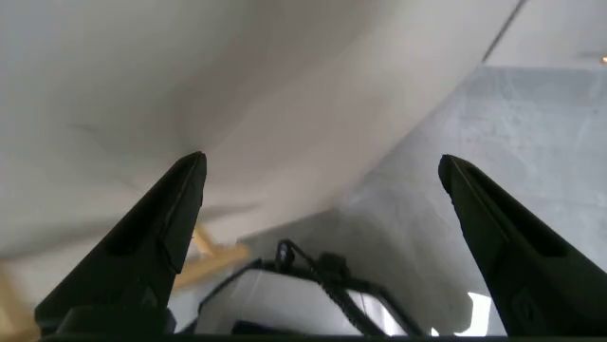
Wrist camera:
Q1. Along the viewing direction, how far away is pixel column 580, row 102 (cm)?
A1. 57.4 centimeters or so.

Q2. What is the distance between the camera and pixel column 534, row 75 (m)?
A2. 0.599 meters or so.

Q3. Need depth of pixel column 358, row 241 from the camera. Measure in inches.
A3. Its depth is about 28.3 inches.

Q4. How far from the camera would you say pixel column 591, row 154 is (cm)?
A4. That's 57.0 centimeters.

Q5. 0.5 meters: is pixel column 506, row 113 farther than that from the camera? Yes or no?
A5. yes

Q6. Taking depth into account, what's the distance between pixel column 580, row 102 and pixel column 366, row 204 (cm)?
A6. I'd say 44.9 centimeters.

